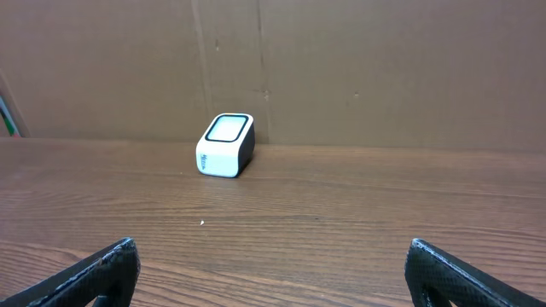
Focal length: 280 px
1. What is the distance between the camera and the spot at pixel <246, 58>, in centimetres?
60.1 cm or so.
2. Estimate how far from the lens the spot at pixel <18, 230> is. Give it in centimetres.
Roughly 42.7 cm from the viewpoint.
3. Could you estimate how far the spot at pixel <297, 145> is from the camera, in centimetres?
That's 64.2 cm.
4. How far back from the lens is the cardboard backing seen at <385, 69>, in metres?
Roughly 0.542 m.
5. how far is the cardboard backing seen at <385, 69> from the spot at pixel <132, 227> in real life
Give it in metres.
Around 0.529 m.
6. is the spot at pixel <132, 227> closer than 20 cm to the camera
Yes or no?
No
